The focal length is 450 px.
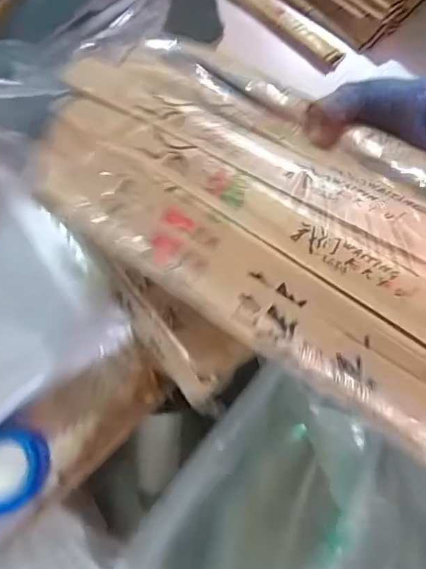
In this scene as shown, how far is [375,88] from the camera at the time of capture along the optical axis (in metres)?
0.282

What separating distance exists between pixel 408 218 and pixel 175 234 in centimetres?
12.4

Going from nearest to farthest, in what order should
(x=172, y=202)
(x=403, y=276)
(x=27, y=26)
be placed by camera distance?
(x=403, y=276)
(x=172, y=202)
(x=27, y=26)

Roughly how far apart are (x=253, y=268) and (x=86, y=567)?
1.503 feet

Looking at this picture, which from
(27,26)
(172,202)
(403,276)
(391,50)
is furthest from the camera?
(391,50)

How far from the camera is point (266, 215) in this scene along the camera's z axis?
23.0cm

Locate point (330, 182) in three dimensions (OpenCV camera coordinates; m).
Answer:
(0.065, -0.057, 0.233)

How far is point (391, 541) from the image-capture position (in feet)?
1.364

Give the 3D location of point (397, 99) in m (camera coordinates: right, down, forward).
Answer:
(0.128, -0.128, 0.280)

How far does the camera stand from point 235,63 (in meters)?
0.547

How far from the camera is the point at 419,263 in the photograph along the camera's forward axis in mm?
211

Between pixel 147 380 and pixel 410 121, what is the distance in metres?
0.336

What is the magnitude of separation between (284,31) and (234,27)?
6.8cm

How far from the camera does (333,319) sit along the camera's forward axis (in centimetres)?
22.2

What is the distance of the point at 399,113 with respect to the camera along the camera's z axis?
0.934 feet

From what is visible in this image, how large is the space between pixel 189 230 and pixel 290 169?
6.5cm

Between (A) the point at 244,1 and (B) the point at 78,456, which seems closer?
(B) the point at 78,456

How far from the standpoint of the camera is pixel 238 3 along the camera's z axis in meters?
0.546

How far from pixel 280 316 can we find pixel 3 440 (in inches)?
13.51

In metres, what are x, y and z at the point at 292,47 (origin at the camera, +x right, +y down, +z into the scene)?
(0.104, -0.309, 0.530)

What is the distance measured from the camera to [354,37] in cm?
51.0

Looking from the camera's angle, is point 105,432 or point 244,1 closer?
point 105,432

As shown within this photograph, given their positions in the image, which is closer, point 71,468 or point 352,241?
point 352,241
